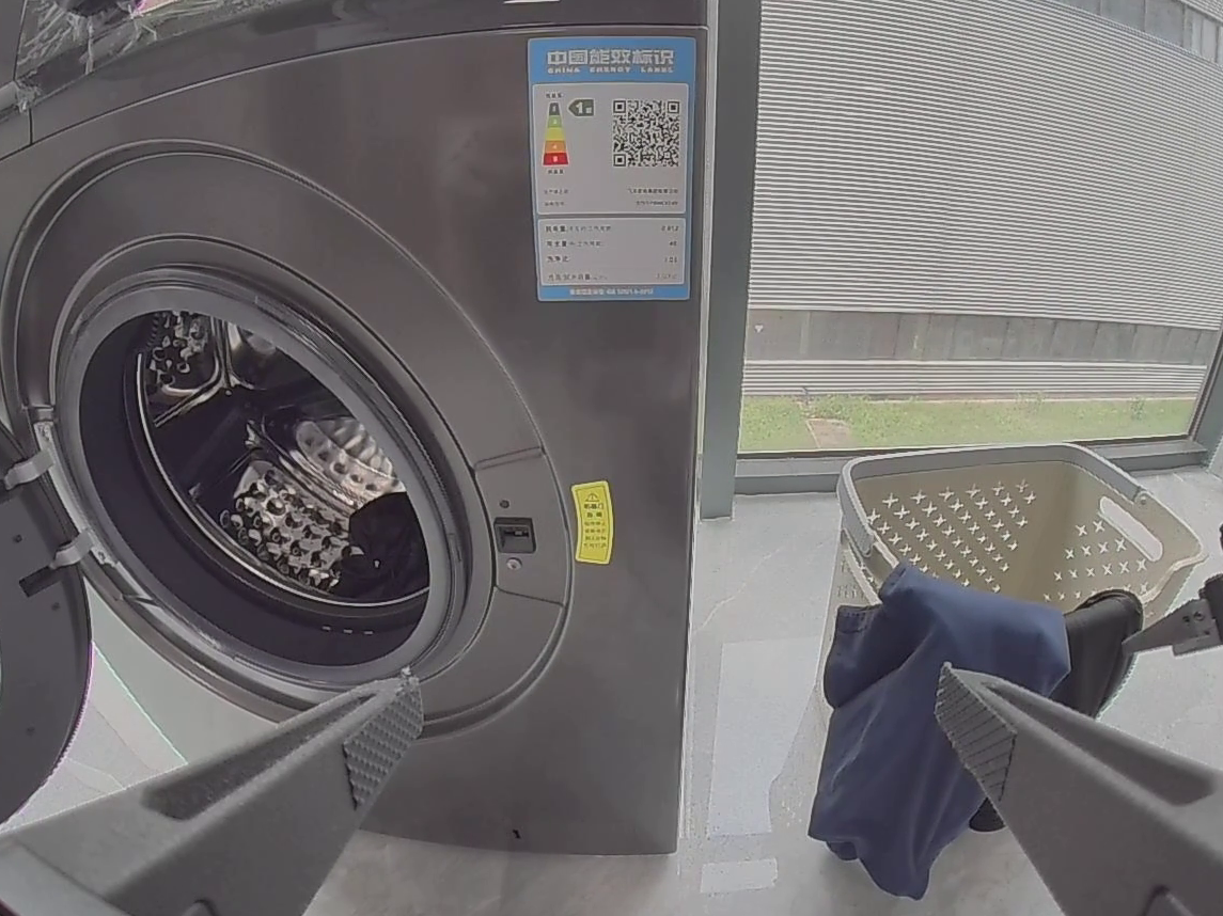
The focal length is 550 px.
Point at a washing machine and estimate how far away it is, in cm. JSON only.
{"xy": [309, 175], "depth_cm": 20.8}
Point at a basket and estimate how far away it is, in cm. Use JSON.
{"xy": [1028, 522], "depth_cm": 66.0}
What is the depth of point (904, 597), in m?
0.405
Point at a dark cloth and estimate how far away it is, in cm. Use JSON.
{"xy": [893, 801], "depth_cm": 38.6}
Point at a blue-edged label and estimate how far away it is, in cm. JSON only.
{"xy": [608, 100], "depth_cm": 20.1}
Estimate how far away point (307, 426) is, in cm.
56.5
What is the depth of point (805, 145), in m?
0.916
